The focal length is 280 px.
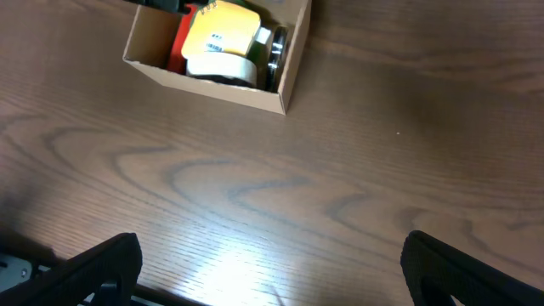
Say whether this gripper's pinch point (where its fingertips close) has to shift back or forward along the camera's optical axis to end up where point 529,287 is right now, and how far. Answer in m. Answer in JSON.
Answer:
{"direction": "back", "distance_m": 0.037}

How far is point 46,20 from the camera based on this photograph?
452 mm

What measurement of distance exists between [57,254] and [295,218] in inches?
14.15

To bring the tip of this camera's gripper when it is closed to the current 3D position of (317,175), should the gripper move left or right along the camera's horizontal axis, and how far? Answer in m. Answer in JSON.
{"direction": "right", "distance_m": 0.066}

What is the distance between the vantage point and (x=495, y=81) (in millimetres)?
364

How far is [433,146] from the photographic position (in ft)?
1.195

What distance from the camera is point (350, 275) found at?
0.359m

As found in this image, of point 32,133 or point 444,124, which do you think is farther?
point 32,133

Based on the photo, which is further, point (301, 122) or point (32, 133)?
point (32, 133)

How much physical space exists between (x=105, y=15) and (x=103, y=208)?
30.6 centimetres

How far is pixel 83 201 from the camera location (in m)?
0.412

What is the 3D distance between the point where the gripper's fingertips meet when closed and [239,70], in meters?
0.237

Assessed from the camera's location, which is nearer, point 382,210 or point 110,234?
point 382,210

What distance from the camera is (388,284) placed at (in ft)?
1.157

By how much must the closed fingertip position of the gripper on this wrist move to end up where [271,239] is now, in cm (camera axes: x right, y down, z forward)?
(0.3, 8.4, 28.1)

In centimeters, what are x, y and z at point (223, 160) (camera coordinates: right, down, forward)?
(-6.5, 1.2, 39.5)

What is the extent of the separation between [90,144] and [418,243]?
18.34 inches

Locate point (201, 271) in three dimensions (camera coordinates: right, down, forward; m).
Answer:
(-0.095, 0.166, 0.382)

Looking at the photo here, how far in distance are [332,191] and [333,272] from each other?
4.16 inches

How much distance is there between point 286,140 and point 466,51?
273 millimetres

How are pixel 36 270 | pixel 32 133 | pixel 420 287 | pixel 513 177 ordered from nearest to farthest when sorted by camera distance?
1. pixel 420 287
2. pixel 513 177
3. pixel 36 270
4. pixel 32 133

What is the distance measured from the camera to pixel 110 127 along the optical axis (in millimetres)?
420

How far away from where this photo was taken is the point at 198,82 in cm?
32.6

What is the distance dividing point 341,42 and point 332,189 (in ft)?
0.686

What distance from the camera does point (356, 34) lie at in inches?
15.43

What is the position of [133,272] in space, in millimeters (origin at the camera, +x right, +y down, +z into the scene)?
(-46, 41, 92)

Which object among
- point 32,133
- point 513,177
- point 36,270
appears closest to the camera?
point 513,177
